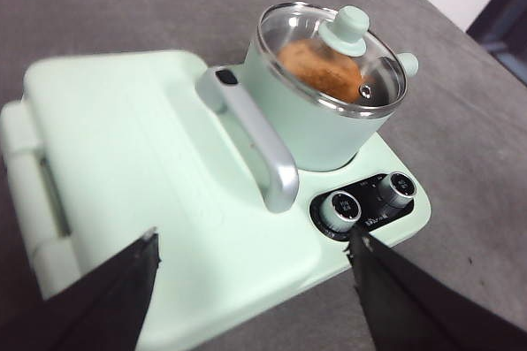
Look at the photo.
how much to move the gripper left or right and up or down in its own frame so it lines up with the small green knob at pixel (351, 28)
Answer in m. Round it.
0.08 m right; 0.04 m up.

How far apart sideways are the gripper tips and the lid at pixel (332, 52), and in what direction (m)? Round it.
0.07 m right.

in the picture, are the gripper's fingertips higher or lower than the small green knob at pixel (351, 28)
Lower.

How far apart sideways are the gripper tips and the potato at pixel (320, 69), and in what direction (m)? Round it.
0.06 m right.

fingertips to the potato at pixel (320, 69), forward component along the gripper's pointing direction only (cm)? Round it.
27 cm.

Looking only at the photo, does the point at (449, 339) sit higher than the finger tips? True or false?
False.

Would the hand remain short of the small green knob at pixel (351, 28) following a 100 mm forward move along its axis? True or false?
True.

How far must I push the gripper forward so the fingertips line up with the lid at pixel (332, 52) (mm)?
274 mm.

